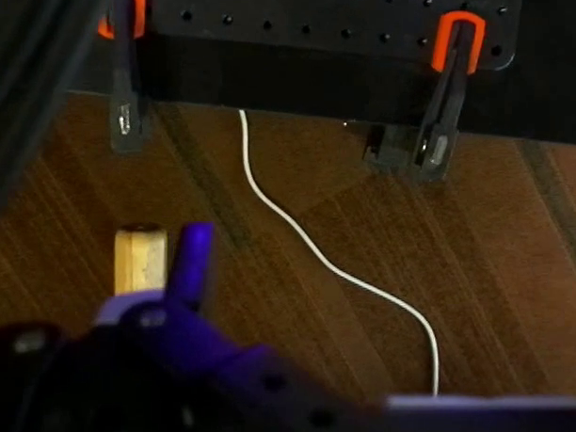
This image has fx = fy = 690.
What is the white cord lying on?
A brown wood-look surface
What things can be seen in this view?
White cord, wooden piece, clamps, black perforated plate, gripper, brown surface
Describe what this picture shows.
A purple-lit gripper is near a small light wooden piece on a brown surface, with a white cord running across it and a black perforated plate with two orange-tipped clamps at the top.
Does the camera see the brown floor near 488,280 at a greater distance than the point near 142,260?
Yes
